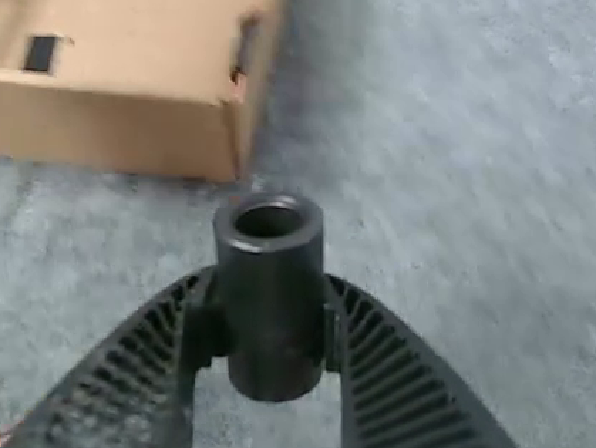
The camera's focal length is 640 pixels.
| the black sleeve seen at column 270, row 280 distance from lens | 116 mm. |
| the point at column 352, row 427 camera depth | 94 mm. |
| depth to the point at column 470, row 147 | 333 mm. |
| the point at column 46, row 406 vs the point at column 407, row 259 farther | The point at column 407, row 259. |
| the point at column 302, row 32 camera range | 373 mm. |
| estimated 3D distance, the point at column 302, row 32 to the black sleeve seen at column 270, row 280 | 285 mm. |
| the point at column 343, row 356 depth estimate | 109 mm. |
